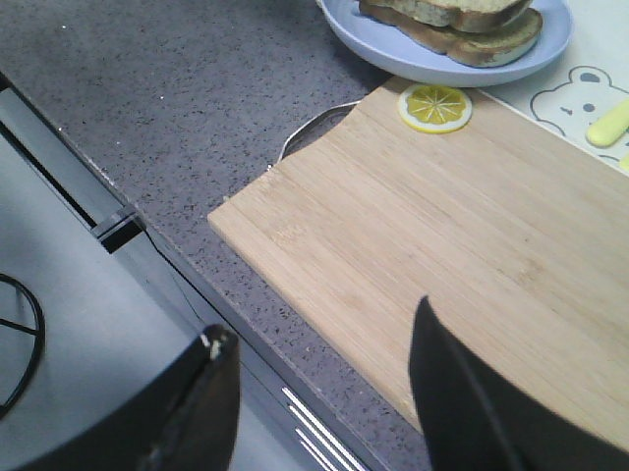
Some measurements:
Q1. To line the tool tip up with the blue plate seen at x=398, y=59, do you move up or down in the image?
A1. Up.

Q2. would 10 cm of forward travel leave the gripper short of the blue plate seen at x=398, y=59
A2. Yes.

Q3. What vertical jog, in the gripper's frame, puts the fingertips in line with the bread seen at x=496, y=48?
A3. Up: 6.6 cm.

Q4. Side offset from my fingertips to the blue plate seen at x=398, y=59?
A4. Right: 6.3 cm.

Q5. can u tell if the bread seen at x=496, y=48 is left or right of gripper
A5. Right.

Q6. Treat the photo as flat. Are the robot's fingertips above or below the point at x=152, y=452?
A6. Above.

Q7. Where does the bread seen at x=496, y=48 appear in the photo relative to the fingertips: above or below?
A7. Above.

